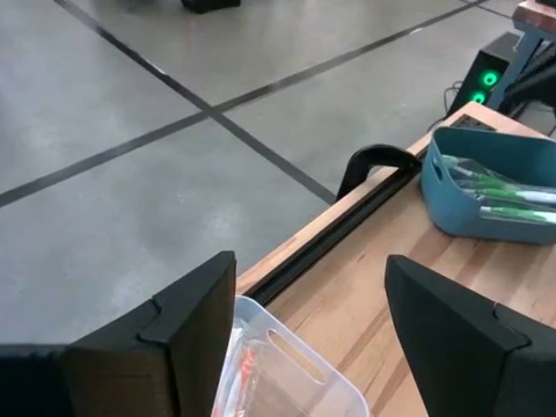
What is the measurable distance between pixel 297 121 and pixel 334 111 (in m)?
0.273

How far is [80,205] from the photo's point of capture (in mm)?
1548

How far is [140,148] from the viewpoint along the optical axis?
1.835 meters

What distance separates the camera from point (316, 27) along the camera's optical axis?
10.389 feet

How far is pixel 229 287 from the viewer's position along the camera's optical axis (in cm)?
9.5

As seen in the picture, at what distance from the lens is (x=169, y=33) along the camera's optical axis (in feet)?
9.059

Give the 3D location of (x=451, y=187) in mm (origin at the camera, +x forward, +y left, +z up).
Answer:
(439, -204, 25)

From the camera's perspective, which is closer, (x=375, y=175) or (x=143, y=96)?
(x=375, y=175)

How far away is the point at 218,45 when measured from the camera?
2.708 metres

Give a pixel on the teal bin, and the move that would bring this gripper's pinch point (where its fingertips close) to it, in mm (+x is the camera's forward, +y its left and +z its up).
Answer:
(462,209), offset (330, -207, 19)

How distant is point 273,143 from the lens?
6.543 feet

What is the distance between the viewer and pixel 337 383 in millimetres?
267

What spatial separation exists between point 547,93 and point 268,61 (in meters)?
2.475

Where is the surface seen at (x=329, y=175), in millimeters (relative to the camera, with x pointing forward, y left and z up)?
(1868, -256, 164)

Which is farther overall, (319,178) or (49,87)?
(49,87)

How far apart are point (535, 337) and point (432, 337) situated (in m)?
0.022

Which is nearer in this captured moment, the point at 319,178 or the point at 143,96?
the point at 319,178

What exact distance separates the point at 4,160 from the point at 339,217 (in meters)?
1.806
